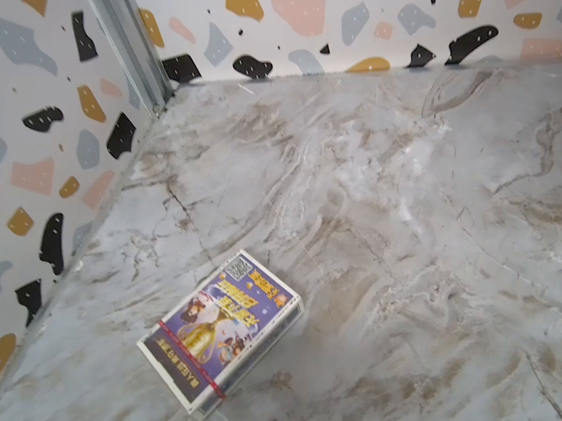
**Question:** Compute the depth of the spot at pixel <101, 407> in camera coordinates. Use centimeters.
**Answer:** Roughly 21.2 centimeters from the viewpoint.

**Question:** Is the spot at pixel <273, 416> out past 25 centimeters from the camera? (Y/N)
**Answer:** N

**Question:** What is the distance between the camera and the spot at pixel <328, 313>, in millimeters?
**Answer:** The camera is 225 millimeters from the spot at pixel <328, 313>.

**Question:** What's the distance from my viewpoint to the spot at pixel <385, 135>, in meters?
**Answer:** That's 0.336 meters.

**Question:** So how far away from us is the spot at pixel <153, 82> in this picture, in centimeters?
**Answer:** Approximately 48.2 centimeters.

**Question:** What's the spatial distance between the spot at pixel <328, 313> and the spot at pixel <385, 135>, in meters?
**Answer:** Close to 0.181 meters.

